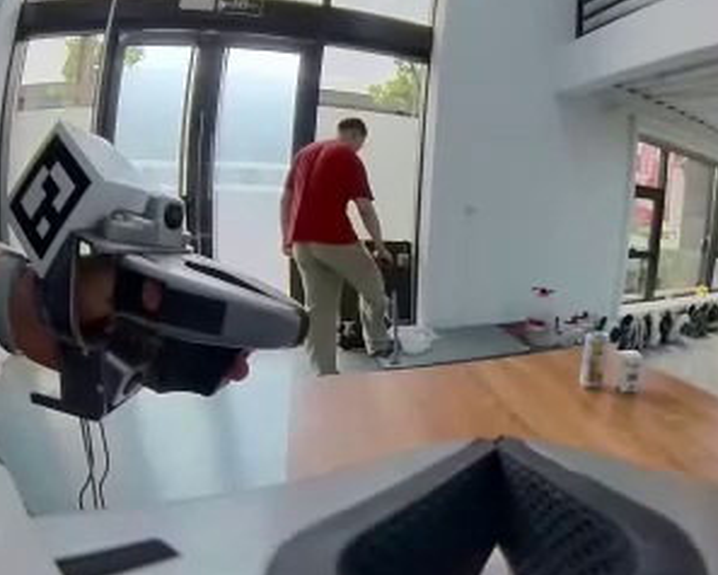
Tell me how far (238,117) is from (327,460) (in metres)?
2.85

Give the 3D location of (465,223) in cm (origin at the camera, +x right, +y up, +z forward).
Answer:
(83.8, 52.2, 283.5)

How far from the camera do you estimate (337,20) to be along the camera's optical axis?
266.2 cm

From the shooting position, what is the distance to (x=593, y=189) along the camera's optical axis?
9.410 feet

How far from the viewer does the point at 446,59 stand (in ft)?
8.47

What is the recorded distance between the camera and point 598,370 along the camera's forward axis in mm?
925

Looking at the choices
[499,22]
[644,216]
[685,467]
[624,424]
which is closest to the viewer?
[685,467]

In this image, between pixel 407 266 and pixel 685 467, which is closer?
pixel 685 467

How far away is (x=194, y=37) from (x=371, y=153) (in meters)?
1.72

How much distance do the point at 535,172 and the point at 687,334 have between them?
3216 millimetres

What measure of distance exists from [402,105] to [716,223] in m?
4.79

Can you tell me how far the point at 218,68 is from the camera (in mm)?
2706

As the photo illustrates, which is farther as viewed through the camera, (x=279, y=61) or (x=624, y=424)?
(x=279, y=61)

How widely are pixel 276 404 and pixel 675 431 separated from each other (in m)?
2.26

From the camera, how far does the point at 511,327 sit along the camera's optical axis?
9.947 ft

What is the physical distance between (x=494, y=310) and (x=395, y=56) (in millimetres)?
2363

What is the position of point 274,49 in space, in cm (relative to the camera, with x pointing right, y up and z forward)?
(-78.5, 184.1, 270.7)

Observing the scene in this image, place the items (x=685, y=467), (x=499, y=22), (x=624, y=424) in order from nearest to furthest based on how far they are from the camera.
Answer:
(x=685, y=467) → (x=624, y=424) → (x=499, y=22)

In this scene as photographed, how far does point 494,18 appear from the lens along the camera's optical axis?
250.5cm

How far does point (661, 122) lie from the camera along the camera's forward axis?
272.3 centimetres

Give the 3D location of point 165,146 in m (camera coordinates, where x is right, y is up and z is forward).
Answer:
(-1.569, 1.049, 2.823)

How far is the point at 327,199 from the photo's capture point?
2.20 meters

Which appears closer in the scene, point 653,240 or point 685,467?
point 685,467
